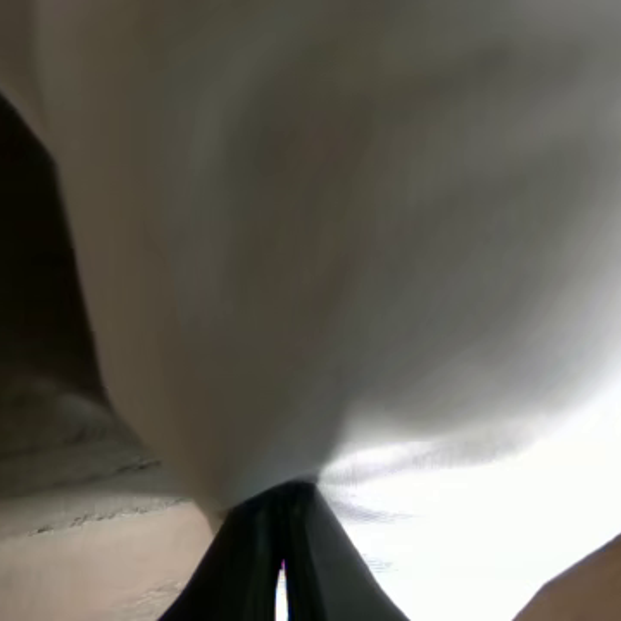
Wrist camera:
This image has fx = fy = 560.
Query: What move in the gripper's own frame would carry the fingertips to the white fabric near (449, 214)? (in inches) A rough figure will do. Reply in plain English.
Result: Should be 1 inch to the right, 2 inches up and 0 inches forward.
